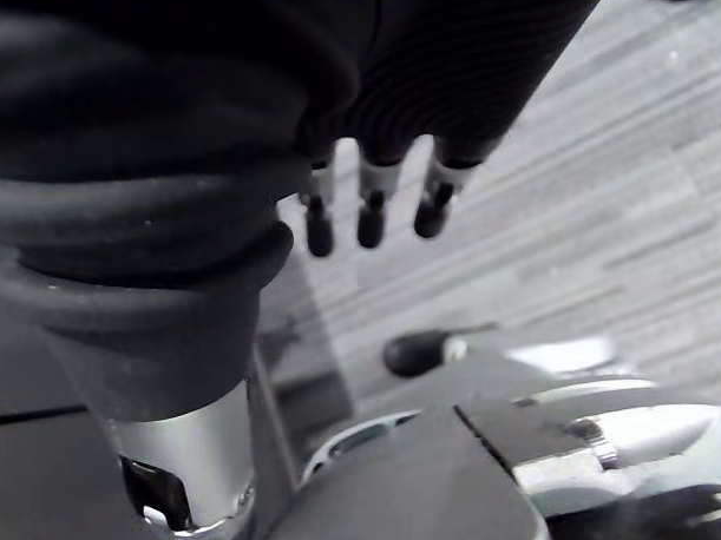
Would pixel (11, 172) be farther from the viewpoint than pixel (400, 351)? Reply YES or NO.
NO

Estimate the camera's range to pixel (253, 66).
4.4 cm

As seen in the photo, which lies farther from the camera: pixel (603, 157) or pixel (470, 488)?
Pixel (603, 157)

